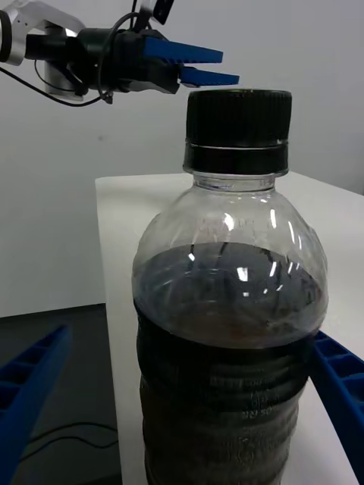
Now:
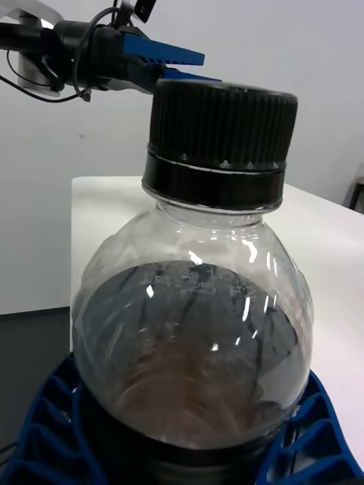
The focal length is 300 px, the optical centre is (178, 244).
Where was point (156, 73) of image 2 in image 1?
[175, 73]
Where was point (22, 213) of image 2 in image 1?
[46, 215]
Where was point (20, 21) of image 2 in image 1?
[45, 32]
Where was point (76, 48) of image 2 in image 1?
[99, 53]
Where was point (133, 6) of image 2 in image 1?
[151, 10]
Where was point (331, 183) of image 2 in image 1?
[352, 175]
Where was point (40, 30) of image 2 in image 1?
[65, 39]
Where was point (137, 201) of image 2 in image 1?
[159, 198]
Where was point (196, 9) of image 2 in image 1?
[208, 6]
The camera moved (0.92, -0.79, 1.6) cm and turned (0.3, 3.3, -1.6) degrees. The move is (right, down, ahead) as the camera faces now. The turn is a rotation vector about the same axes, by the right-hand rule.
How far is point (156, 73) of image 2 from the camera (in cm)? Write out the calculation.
Match in image 1: (175, 73)
Lens distortion: small
With the camera's turn undone = (175, 73) rotated by (-0.3, -3.3, 1.6) degrees = (162, 75)
Shift in x = 162 - 156 = 6 px, too small to triangulate
Depth by eye: about 43.2 cm
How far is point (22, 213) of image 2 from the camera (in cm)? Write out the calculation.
Match in image 1: (46, 215)
Lens distortion: small
With the camera's turn undone = (46, 215) rotated by (-0.3, -3.3, 1.6) degrees = (26, 212)
Shift in x = 26 - 22 = 4 px, too small to triangulate
Depth by eye: about 125.0 cm
